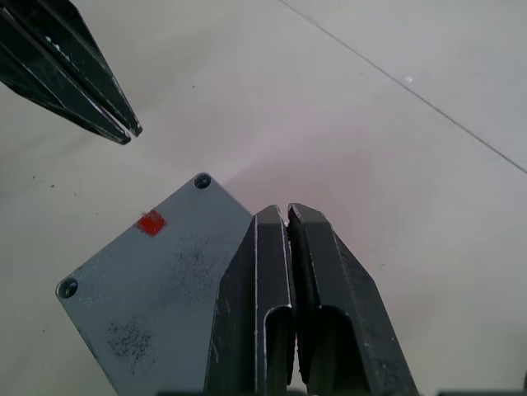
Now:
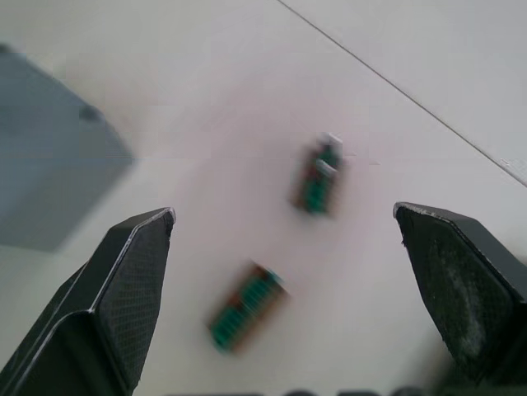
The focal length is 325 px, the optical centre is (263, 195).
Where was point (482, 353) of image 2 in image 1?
on the gripper
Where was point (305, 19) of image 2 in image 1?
[484, 137]
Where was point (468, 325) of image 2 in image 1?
on the gripper
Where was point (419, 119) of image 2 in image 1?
out of view
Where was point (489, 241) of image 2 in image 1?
on the gripper
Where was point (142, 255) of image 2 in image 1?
on the gripper
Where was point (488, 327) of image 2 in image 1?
on the gripper
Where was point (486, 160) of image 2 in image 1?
out of view
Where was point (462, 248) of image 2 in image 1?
on the gripper
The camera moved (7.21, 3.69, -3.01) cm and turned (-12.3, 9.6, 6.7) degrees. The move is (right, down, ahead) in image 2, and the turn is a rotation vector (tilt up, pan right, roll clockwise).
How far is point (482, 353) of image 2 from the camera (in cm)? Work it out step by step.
In image 1: it moves with the camera, so can't triangulate
Depth by eye ≈ 6.3 cm
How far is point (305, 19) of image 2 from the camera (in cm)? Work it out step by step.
In image 1: (484, 137)
Lens distortion: small
Without the rotation = (484, 137) rotated by (12.3, -9.6, -6.7) degrees = (412, 48)
Shift in x = 412 - 305 = 107 px
Pixels from centre = 412 - 263 = 149 px
Depth = (focal length × move right - pixels from centre × move ahead) / shift = (325 × 7.21 - 149 × (-3.01)) / 107 = (2343.25 - (-448.49)) / 107 = 2791.74 / 107 = 26.1 cm
